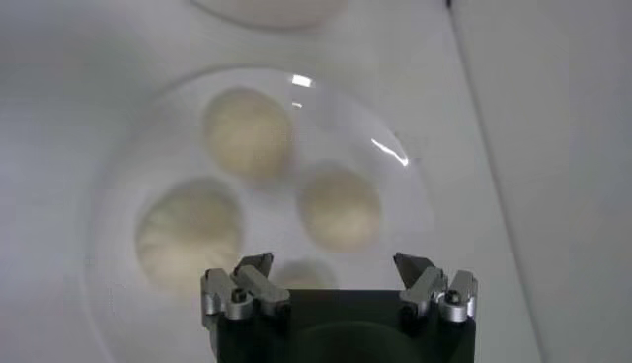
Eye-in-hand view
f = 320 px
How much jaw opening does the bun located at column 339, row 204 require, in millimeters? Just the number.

84

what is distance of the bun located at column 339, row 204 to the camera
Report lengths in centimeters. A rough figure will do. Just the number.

32

